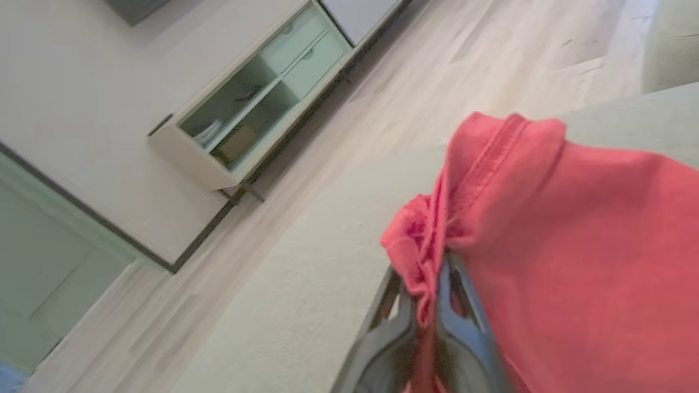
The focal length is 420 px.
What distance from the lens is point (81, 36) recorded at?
6.622 feet

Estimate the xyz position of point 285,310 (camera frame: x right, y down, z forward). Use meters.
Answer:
(-0.061, 0.110, 0.408)

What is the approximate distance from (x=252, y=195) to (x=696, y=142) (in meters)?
2.17

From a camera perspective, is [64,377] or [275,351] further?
[64,377]

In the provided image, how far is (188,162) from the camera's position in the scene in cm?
209.4

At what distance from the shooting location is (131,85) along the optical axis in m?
2.12

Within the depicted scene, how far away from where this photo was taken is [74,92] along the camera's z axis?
1991 millimetres

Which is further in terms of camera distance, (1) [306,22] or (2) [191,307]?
(1) [306,22]

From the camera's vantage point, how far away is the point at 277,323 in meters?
0.40

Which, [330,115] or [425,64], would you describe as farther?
[330,115]

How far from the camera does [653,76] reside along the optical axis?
416 millimetres

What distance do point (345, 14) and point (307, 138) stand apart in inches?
27.63

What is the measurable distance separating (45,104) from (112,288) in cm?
135.0

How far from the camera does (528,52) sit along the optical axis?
133.5 cm

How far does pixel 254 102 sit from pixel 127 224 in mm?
802

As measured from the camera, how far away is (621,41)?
3.332 feet

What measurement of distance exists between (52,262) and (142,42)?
4.754ft

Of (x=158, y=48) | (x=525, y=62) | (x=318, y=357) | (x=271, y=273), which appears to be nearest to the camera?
(x=318, y=357)

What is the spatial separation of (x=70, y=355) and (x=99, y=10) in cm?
177.9

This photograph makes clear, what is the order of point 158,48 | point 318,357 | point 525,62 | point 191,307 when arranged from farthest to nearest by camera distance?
point 158,48 > point 191,307 > point 525,62 > point 318,357

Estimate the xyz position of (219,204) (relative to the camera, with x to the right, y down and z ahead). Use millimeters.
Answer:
(-660, 47, 2290)

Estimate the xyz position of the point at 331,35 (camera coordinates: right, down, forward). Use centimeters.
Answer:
(-8.4, -85.1, 232.6)

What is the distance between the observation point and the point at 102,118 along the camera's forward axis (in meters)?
2.04
